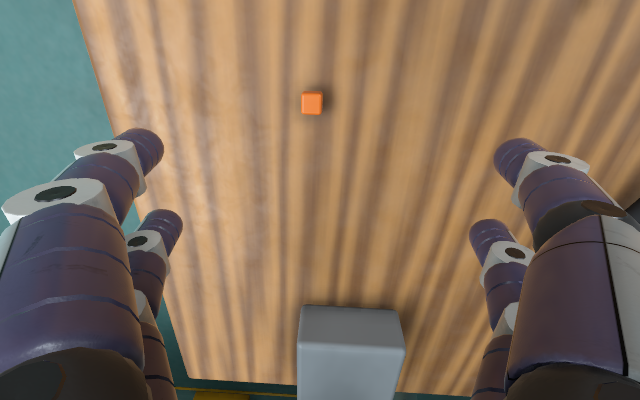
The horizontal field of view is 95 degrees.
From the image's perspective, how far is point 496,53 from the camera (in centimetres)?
34.2

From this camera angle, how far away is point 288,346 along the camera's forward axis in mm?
618

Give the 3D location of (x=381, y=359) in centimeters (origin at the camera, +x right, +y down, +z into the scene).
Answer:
(10.0, 26.0, 48.2)

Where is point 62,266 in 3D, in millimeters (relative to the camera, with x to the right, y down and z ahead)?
(-61, 16, 70)

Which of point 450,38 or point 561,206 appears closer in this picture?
point 561,206

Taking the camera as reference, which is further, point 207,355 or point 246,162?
point 207,355

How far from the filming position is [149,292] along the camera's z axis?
0.149 meters

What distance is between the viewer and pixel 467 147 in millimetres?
397

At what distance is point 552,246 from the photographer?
3.50 inches

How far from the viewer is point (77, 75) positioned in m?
1.189

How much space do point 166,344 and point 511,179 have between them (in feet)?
7.860

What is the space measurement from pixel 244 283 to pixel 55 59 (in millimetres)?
1308

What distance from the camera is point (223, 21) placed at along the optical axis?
33.9cm

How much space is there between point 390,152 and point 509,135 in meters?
0.154

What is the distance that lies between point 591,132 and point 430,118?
0.683ft

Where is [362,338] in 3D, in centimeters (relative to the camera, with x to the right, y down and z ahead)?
(7.0, 22.9, 48.9)

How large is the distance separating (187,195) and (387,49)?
1.134 ft

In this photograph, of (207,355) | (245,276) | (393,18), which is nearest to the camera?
(393,18)

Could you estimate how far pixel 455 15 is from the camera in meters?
0.326

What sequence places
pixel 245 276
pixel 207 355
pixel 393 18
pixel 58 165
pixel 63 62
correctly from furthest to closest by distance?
pixel 58 165
pixel 63 62
pixel 207 355
pixel 245 276
pixel 393 18

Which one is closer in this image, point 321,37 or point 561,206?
point 561,206

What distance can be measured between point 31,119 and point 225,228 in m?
1.424

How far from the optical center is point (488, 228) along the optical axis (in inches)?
7.86
